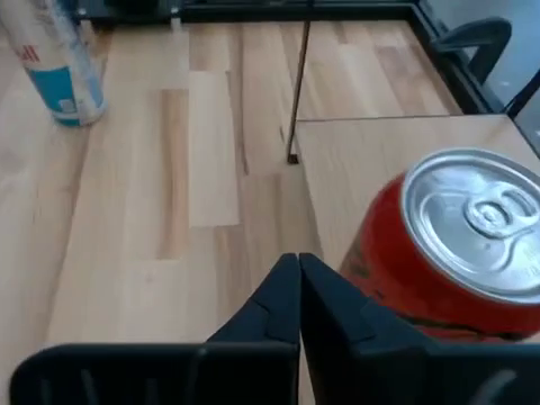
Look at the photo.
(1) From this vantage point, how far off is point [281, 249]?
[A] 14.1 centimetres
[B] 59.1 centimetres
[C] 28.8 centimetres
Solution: [C]
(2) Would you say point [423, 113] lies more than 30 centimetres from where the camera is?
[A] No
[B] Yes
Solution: [B]
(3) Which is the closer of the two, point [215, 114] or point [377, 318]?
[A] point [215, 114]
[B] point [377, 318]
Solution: [B]
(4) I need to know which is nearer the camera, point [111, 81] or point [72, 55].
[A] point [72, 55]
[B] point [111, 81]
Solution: [A]
